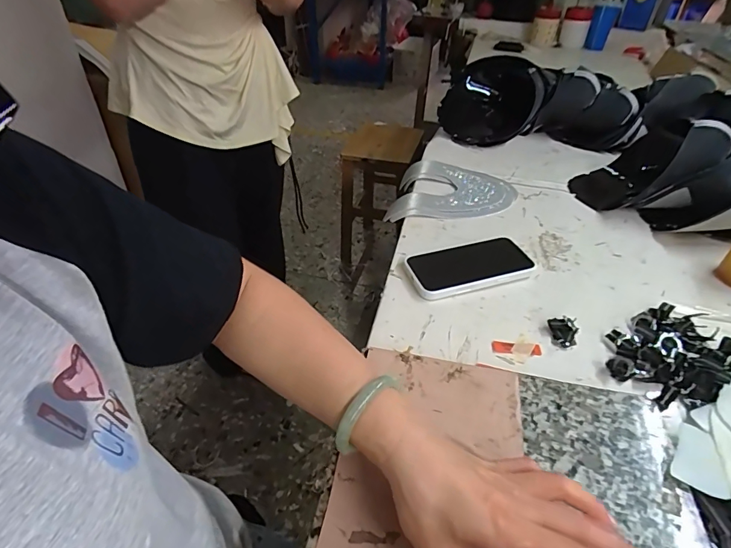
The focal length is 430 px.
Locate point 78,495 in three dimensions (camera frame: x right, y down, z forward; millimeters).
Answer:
(-119, 92, 178)

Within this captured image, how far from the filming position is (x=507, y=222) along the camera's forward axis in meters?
0.68

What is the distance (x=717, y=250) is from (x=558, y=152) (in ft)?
1.21

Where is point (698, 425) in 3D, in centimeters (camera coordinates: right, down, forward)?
(30.7, 14.0, 39.5)

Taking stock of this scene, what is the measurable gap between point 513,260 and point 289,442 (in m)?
0.84

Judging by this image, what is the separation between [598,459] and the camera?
351 mm

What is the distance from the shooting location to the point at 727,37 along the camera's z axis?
1.21 metres

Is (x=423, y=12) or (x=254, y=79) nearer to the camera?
(x=254, y=79)

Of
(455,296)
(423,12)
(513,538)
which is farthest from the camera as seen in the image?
(423,12)

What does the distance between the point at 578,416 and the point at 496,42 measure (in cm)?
177.1

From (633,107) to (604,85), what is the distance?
8.5cm

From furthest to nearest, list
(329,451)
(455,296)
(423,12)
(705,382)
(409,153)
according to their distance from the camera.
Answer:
(423,12) → (409,153) → (329,451) → (455,296) → (705,382)

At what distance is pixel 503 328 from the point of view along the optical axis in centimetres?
49.9

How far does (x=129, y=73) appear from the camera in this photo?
0.73 meters

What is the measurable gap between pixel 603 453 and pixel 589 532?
0.11 m

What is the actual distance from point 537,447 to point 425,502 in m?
0.14

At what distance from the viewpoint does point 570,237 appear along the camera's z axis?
64.9 centimetres

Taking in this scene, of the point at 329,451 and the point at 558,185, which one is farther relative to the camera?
the point at 329,451

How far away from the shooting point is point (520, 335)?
49.0 centimetres

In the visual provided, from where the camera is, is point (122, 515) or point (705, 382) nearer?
point (122, 515)

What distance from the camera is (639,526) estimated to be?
0.31 m

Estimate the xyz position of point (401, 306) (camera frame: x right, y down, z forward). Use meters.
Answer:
(0.044, 0.040, 0.526)

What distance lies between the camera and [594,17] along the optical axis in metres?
1.62
